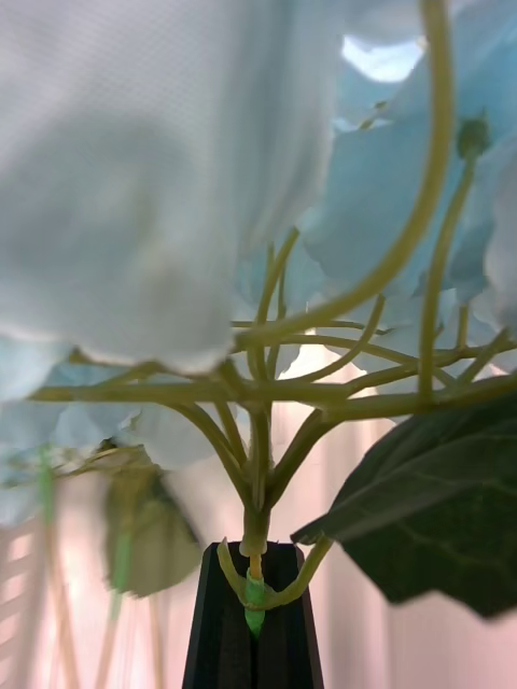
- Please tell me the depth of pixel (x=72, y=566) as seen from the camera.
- around 31.1 cm
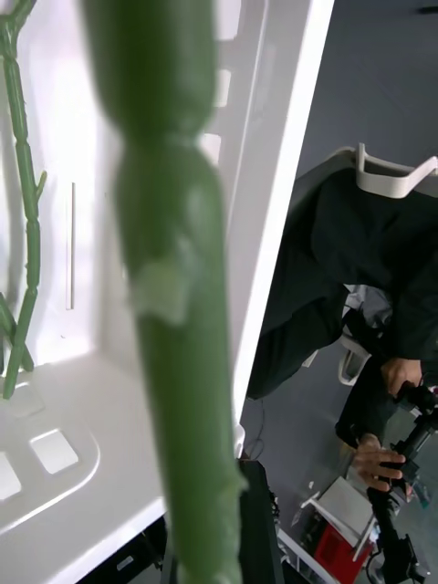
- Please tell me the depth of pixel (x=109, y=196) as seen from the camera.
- around 20.5 cm
